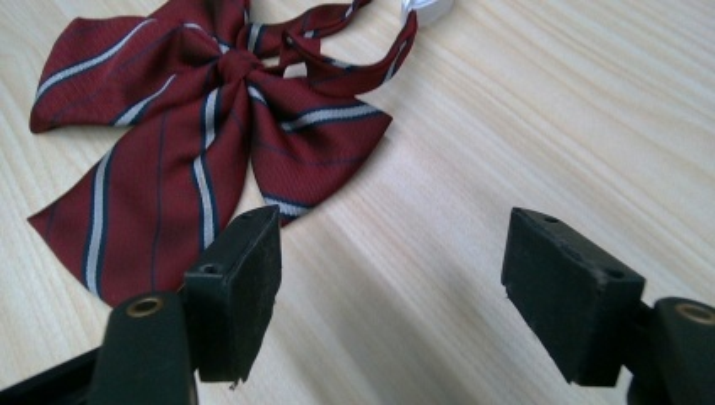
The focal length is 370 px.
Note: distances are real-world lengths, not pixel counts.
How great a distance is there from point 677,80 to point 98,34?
25.0cm

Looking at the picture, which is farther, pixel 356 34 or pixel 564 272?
pixel 356 34

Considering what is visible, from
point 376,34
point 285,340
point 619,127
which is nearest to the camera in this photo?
point 285,340

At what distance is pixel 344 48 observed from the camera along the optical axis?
0.17 metres

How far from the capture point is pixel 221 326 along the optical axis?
6.4cm

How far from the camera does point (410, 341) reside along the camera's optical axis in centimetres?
11.9

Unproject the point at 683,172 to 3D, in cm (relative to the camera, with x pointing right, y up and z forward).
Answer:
(12.2, 1.1, 13.6)

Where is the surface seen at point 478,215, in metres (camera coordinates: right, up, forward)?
(0.044, -0.005, 0.133)

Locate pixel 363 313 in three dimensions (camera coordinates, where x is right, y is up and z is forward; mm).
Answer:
(2, -37, 123)

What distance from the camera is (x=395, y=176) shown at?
0.461ft

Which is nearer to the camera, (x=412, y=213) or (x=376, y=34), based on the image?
(x=412, y=213)

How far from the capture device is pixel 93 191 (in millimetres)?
136

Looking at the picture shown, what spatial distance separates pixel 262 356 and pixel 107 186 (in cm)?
8.5

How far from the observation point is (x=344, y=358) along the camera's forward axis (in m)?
0.12

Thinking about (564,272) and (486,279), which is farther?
(486,279)

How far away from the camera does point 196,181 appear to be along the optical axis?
0.14 metres

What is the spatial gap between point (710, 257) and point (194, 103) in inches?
7.67

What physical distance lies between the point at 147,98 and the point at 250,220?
9.7cm

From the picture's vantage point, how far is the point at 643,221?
130 mm

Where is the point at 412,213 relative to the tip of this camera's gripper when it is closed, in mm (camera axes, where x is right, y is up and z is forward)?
(11, 2, 22)

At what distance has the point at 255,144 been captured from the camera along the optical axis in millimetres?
140

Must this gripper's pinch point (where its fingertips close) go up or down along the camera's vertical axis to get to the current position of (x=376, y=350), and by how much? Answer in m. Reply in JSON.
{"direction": "down", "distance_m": 0.041}

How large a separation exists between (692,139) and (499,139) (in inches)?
2.90

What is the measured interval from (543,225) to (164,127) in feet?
0.44

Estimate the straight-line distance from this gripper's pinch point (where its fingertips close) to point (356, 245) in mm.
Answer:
23

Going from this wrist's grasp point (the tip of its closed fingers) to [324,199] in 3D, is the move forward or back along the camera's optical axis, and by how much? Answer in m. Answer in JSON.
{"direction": "forward", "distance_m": 0.025}

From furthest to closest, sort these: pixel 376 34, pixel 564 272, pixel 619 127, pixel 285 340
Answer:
pixel 376 34, pixel 619 127, pixel 285 340, pixel 564 272
